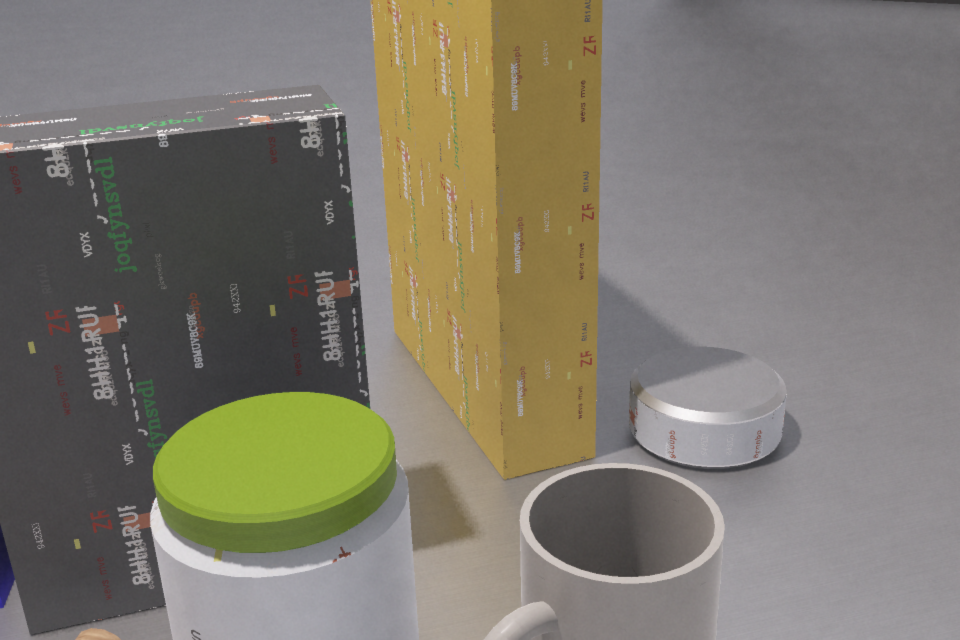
The straight-line distance between the can seen at (707,407) and the jar seen at (285,523) is 296 millimeters.
Of the box seen at (156,313) and the jar seen at (285,523), the one in front from the camera's view is the jar.
Seen from the camera, the can seen at (707,407) lies at a depth of 571 millimeters.
